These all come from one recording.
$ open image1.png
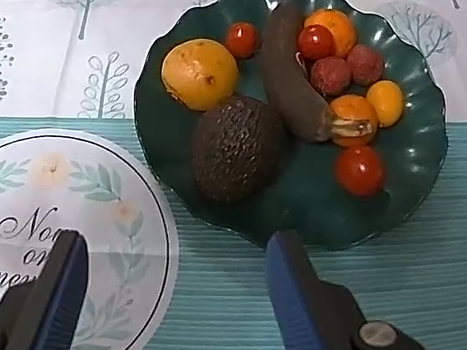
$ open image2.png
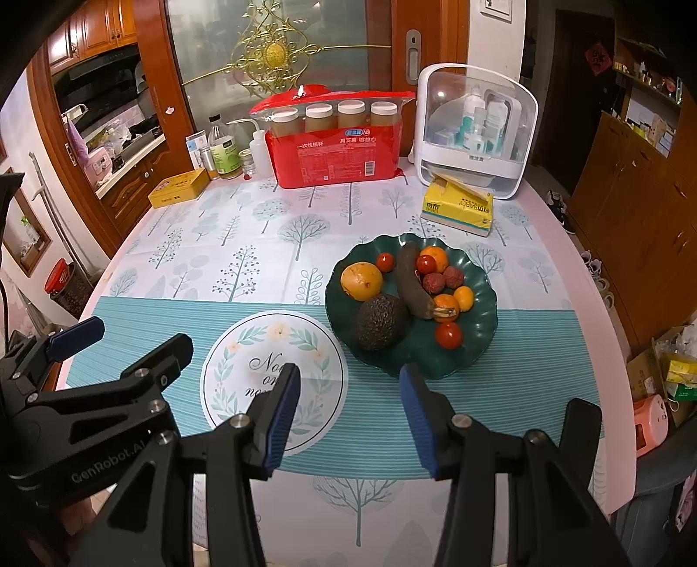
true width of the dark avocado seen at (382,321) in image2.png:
0.068 meters
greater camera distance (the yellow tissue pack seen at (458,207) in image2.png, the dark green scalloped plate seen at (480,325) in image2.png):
The yellow tissue pack
